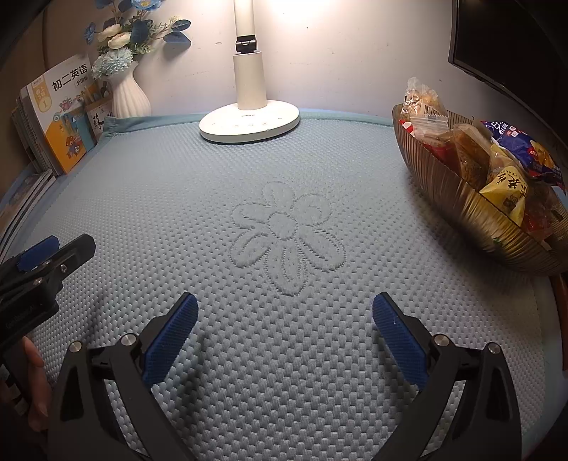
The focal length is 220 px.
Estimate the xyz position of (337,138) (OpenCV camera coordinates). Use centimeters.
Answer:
(7.1, -12.6, 26.6)

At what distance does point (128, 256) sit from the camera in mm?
156

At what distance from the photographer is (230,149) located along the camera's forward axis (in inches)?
10.08

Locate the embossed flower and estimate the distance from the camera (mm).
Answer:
(286, 236), 165 mm

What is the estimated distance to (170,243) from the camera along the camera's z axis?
16.4cm

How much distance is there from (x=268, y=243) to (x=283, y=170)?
95mm

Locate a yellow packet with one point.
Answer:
[506,193]

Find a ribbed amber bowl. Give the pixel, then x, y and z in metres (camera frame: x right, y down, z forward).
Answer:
(465,209), at (0.115, -0.015, 0.103)

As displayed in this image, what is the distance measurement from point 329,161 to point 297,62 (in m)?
0.242

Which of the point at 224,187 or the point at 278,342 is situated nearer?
the point at 278,342

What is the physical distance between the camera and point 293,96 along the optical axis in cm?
36.0

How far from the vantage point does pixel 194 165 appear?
0.238 meters

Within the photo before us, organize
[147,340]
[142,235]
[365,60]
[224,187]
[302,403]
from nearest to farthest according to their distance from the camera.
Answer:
1. [147,340]
2. [302,403]
3. [142,235]
4. [224,187]
5. [365,60]

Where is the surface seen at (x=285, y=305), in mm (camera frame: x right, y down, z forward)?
(1, 44, 130)

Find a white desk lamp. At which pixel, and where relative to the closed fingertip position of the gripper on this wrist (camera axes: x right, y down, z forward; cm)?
[249,121], offset (-5.1, -19.7, 15.2)

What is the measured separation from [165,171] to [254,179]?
0.405 ft

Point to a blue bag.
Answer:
(522, 149)

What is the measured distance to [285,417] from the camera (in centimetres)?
8.6

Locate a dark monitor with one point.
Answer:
(511, 39)

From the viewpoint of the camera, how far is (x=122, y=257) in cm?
15.5

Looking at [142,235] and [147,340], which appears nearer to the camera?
[147,340]

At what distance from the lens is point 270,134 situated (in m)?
0.262

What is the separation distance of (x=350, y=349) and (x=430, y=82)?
0.457 metres
